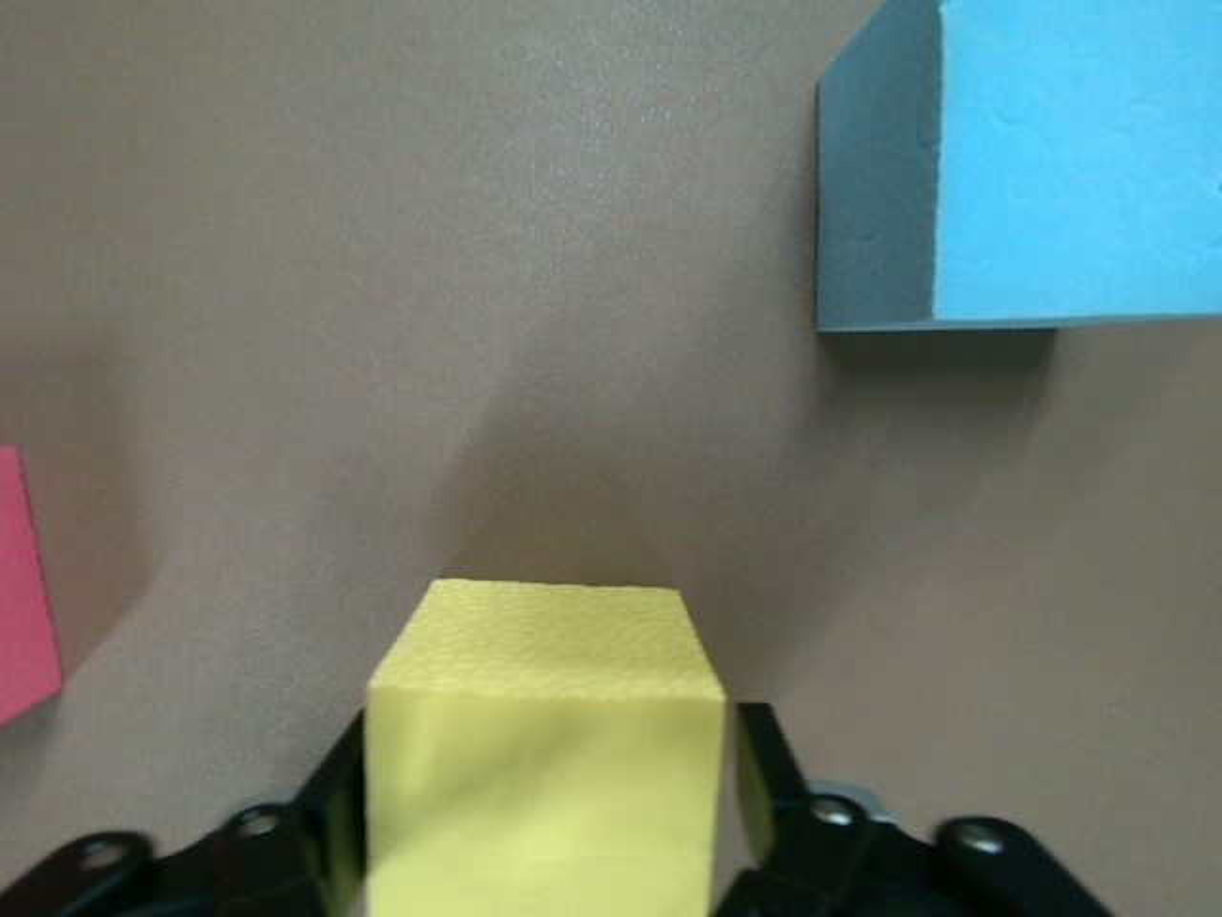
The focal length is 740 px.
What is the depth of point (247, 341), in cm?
17.2
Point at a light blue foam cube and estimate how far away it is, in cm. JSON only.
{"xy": [1020, 151], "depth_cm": 11.6}
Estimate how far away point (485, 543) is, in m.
0.180
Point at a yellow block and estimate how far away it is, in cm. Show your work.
Pixel: (545, 721)
Edges: (367, 748), (718, 748)
Span in the image = 718 - 367 = 351 px
Real span ≈ 5.9 cm
Distance from the camera = focal length · real span / span in the image = 740 · 5.9 / 351 = 12.4 cm
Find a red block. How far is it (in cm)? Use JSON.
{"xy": [31, 673], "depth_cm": 16.9}
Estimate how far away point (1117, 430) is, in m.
0.184
